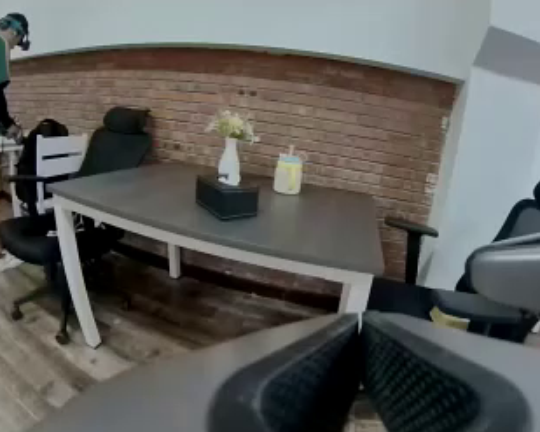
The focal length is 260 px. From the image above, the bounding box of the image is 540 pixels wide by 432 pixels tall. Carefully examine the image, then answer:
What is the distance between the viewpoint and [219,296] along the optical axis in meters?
1.690

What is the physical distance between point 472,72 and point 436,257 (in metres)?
0.924

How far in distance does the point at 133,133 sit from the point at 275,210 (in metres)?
1.137

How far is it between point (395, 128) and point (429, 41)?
0.472 meters

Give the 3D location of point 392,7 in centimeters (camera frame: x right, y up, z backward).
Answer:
(50.7, 98.6, -92.1)

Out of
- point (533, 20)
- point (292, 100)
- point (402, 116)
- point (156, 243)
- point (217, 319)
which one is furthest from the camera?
point (156, 243)

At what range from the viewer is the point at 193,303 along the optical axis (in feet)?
5.299

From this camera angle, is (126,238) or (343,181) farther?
(126,238)

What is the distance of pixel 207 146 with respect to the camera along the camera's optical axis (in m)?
1.562

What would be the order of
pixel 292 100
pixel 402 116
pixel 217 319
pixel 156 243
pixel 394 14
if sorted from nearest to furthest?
pixel 394 14 → pixel 402 116 → pixel 292 100 → pixel 217 319 → pixel 156 243

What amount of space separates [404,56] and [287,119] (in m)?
0.682

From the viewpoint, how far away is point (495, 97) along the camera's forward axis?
32.10 inches

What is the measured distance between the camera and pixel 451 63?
89.8 cm

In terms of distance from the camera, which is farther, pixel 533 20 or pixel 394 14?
pixel 394 14

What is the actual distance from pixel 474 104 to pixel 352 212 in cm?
76.1

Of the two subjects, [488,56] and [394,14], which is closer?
[488,56]

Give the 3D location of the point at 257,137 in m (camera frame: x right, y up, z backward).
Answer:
(-0.071, 0.389, -1.312)

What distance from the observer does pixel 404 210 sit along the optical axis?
129.3cm

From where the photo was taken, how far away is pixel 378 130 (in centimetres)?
122.7

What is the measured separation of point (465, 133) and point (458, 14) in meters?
0.611

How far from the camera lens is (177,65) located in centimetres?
149.5

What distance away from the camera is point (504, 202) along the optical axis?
918 millimetres

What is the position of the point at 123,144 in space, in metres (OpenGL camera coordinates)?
(-0.894, 0.402, -1.558)
